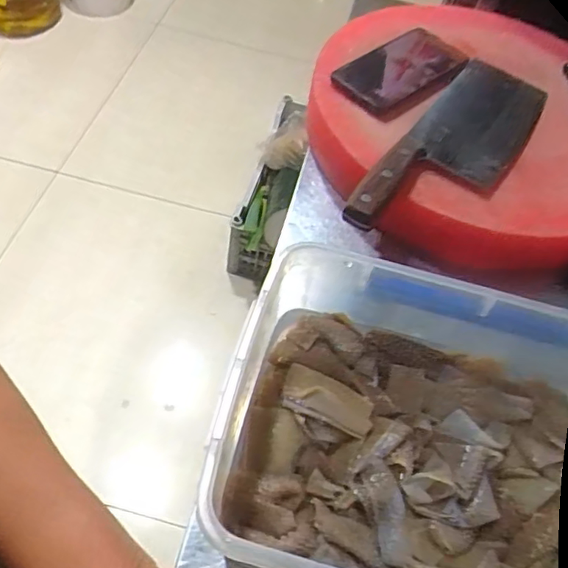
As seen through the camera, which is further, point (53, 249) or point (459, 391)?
point (53, 249)

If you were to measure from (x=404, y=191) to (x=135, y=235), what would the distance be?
1141 mm

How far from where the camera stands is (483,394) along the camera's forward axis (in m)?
0.431

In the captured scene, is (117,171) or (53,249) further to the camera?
(117,171)

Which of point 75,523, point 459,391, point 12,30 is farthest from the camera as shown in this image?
point 12,30

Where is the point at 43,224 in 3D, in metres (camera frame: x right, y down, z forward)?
(-0.664, -0.163, 1.594)

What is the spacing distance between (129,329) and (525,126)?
1032 millimetres

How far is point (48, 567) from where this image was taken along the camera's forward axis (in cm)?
23.3

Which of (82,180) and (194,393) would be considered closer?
(194,393)

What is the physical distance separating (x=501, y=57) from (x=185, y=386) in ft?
3.029

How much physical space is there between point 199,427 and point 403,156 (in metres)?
0.913

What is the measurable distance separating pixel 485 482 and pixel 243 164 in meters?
1.328

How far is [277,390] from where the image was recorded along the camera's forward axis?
1.360 ft

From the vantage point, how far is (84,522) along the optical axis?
0.248 meters

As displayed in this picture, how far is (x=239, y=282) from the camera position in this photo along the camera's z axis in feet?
4.766

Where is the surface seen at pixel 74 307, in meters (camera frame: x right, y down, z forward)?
(-0.503, 0.056, 1.389)

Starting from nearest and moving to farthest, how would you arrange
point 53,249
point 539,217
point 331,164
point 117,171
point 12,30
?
point 539,217
point 331,164
point 53,249
point 117,171
point 12,30

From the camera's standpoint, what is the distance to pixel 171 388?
130.5 cm

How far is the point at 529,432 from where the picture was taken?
1.370 feet

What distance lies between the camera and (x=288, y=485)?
1.232 ft

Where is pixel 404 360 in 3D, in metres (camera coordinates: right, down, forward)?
(0.091, 0.058, 0.439)

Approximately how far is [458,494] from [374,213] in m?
0.224

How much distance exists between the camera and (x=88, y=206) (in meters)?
1.596
